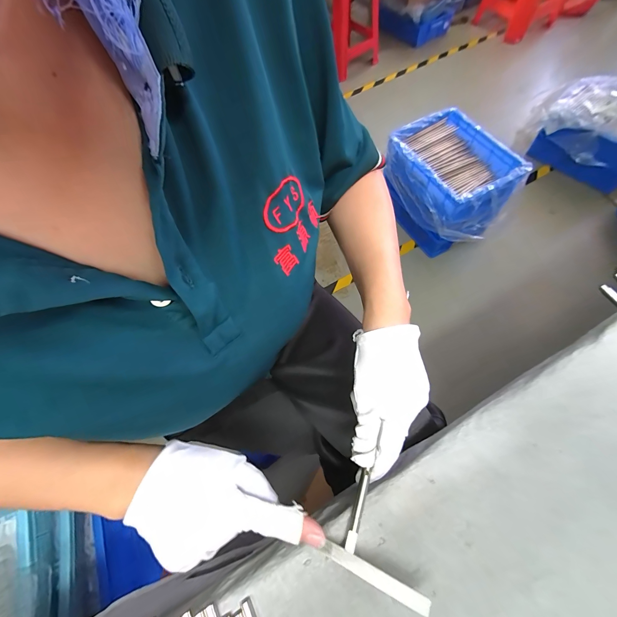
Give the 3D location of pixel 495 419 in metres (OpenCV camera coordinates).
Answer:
(0.163, 0.097, 0.253)

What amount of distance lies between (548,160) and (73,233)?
1.69 meters

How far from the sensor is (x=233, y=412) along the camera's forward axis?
39.0cm

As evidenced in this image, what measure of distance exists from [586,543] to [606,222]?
1414mm

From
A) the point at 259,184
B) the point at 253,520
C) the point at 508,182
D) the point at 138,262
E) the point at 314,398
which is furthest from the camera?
the point at 508,182

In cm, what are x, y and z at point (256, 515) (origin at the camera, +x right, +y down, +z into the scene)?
(-3.9, 15.6, 21.7)

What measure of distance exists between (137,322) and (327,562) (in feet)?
0.72

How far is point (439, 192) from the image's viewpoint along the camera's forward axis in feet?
3.19

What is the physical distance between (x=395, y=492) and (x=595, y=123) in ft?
5.03

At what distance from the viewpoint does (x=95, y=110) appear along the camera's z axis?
134 mm

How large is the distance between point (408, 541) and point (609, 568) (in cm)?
13.6

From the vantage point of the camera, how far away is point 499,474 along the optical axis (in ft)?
0.77

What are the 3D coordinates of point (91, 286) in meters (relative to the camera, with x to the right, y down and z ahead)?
(-0.104, -0.010, 0.140)

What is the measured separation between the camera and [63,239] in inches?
5.52

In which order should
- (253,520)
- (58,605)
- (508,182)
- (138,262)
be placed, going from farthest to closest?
(508,182), (58,605), (253,520), (138,262)

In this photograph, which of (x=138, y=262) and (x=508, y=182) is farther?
(x=508, y=182)

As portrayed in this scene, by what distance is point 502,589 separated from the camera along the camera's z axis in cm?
20.4

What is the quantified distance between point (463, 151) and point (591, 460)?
1101 mm

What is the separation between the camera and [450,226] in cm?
98.8

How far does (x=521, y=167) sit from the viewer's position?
0.92 meters

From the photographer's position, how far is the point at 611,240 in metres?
1.14

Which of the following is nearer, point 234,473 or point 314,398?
point 234,473

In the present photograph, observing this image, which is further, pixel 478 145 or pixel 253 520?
pixel 478 145
